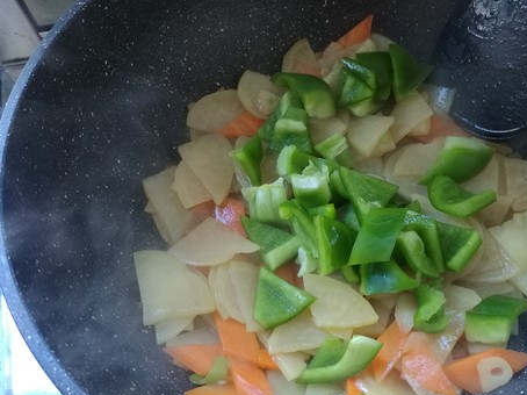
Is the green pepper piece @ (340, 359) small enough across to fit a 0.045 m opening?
Yep
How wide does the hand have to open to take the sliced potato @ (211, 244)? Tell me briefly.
I'd put it at 0.02 m.
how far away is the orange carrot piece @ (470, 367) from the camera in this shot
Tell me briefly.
It's about 0.49 m away.
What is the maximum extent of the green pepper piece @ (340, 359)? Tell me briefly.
It's 0.04 m long.
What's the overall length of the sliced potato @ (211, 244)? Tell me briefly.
Estimated 0.04 m.
